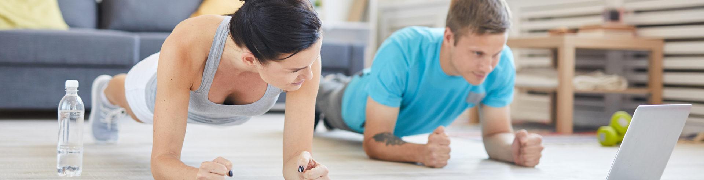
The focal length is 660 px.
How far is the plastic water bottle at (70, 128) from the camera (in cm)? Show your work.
Opposite edges: (72, 80), (69, 176)
True span ≈ 22.3 cm
Span in pixels = √((72 - 69)² + (176 - 80)²) = 96 px
Depth = focal length × true span / span in pixels = 660 × 22.3 / 96 = 153.3 cm
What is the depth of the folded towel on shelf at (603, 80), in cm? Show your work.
Opposite edges: (572, 81), (628, 81)
True span ≈ 26.4 cm
Span in pixels = 628 - 572 = 56 px
Depth = focal length × true span / span in pixels = 660 × 26.4 / 56 = 311.1 cm
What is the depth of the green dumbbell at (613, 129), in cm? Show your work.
Opposite edges: (600, 145), (630, 115)
True span ≈ 16.7 cm
Span in pixels = √((630 - 600)² + (145 - 115)²) = 42 px
Depth = focal length × true span / span in pixels = 660 × 16.7 / 42 = 262.4 cm
